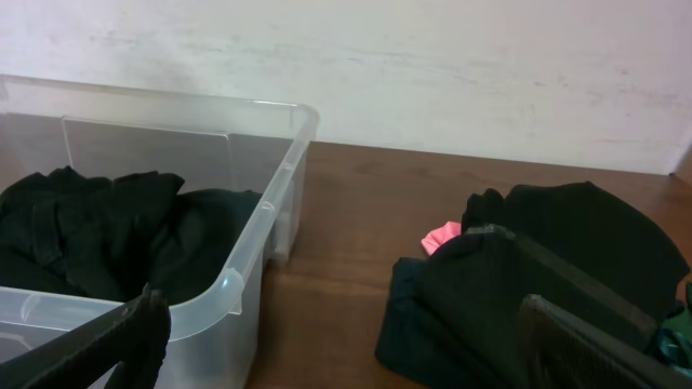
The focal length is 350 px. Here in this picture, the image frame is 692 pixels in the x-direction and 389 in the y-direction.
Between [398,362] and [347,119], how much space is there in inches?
17.14

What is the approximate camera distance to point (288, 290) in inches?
12.79

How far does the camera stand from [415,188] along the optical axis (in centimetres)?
50.6

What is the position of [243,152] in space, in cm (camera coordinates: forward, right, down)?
(37.7, -10.6, -4.3)

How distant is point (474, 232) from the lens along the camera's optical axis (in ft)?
0.837

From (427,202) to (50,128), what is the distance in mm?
459

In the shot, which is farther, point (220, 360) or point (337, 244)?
point (337, 244)

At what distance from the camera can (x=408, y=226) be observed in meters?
0.426

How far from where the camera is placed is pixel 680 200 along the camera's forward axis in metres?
0.537

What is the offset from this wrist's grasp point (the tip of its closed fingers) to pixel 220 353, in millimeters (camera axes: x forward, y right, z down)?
(88, -64, 50)

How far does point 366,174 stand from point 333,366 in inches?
12.38

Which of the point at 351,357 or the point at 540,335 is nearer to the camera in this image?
the point at 540,335

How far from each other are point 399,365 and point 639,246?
7.29 inches

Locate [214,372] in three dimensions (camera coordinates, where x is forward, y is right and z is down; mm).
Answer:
(189, -69, 97)

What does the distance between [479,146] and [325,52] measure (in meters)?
0.308

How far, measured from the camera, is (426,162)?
585 mm

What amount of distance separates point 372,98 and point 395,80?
47mm

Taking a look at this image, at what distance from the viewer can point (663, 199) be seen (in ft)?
1.750

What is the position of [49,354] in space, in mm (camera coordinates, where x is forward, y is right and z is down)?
(61, -51, 28)

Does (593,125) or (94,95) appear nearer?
(94,95)

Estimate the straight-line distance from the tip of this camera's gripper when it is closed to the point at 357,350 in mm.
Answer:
203

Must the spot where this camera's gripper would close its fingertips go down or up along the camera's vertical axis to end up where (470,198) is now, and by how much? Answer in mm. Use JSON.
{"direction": "up", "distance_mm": 31}

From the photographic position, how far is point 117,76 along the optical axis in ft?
1.952

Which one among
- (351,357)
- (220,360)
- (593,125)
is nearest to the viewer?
(220,360)

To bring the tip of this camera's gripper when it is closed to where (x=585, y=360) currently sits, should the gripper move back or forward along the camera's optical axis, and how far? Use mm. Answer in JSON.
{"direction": "back", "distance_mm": 25}

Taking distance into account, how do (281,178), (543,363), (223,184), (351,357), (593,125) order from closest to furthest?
1. (543,363)
2. (281,178)
3. (351,357)
4. (223,184)
5. (593,125)

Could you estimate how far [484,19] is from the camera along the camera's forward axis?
51.9cm
